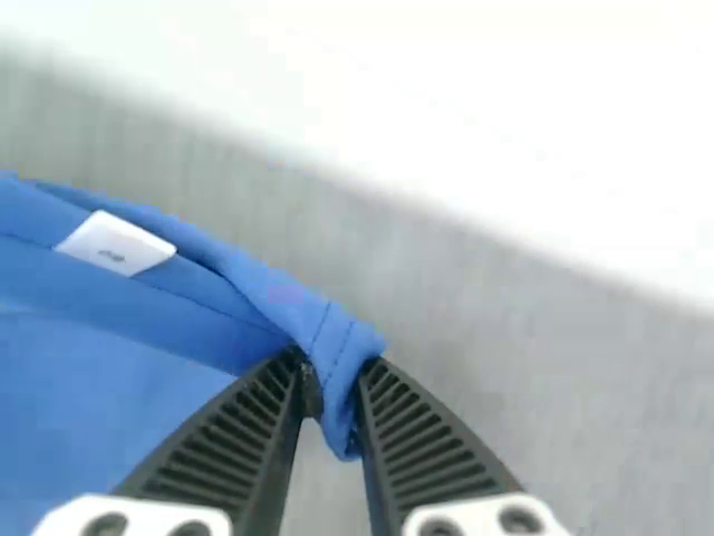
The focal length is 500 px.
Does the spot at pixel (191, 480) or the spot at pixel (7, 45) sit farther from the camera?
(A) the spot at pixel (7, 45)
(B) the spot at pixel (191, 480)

(A)

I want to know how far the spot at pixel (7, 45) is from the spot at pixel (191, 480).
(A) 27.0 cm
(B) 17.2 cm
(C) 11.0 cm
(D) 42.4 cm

(A)

